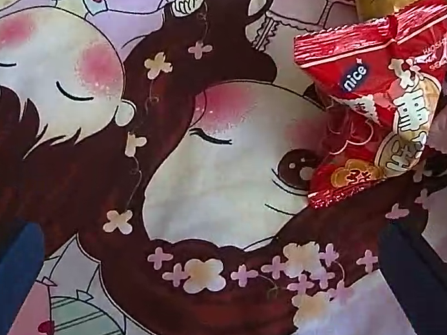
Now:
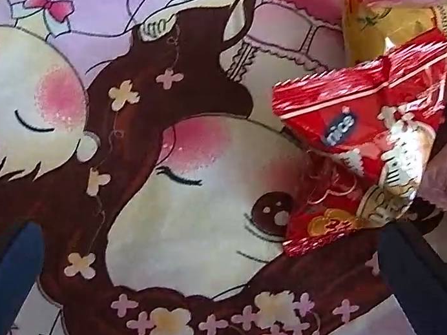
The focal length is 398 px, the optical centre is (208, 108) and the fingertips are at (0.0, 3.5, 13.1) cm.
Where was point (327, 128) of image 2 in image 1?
[343, 76]
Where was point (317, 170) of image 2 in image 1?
[337, 126]
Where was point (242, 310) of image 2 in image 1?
[271, 260]
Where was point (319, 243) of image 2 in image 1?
[341, 195]
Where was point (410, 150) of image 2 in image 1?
[419, 97]
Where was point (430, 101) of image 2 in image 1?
[435, 56]
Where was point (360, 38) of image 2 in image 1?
[371, 8]
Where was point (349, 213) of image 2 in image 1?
[367, 163]
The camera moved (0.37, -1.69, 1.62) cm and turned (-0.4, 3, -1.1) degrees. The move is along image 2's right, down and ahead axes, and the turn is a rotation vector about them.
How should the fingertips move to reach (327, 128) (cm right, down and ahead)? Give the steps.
Match in image 1: (343, 76)
Lens distortion: small
Corrected for the turn = (343, 76) rotated by (0.4, -3, 1.1) degrees = (321, 76)
Disparity in y = 76 − 128 = -52 px
Pixels from centre = 76 − 108 = -32 px
Depth = (focal length × move down − pixels from centre × move ahead) ÷ disparity = (398 × (-1.69) − (-32) × 1.62) ÷ (-52) = (-672.62 − (-51.84)) ÷ (-52) = -620.78 ÷ (-52) = 11.9 cm
Right of the camera = (x − centre x) × depth ÷ focal length = (327 − 208) × 11.9 ÷ 398 = 3.6 cm
Down from the camera = (y − centre y) × depth ÷ focal length = (128 − 108) × 11.9 ÷ 398 = 0.6 cm
From the fingertips = (right, down, depth) − fingertips = (3.6, 0.6, 11.9) − (0.0, 3.5, 13.1) = (3.6, -2.9, -1.2) cm
Would closing now pinch that exact spot? no
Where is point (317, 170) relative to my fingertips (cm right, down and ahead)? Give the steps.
Match in image 1: (337, 126)
Lens distortion: small
Corrected for the turn = (337, 126) rotated by (0.4, -3, 1.1) degrees = (314, 125)
Disparity in y = 125 − 170 = -45 px
Pixels from centre = 125 − 108 = 17 px
Depth = (focal length × move down − pixels from centre × move ahead) ÷ disparity = (398 × (-1.69) − 17 × 1.62) ÷ (-45) = (-672.62 − 27.54) ÷ (-45) = -700.16 ÷ (-45) = 15.6 cm
Right of the camera = (x − centre x) × depth ÷ focal length = (317 − 208) × 15.6 ÷ 398 = 4.3 cm
Down from the camera = (y − centre y) × depth ÷ focal length = (170 − 108) × 15.6 ÷ 398 = 2.4 cm
From the fingertips = (right, down, depth) − fingertips = (4.3, 2.4, 15.6) − (0.0, 3.5, 13.1) = (4.3, -1.1, 2.5) cm
Would closing now pinch that exact spot? no
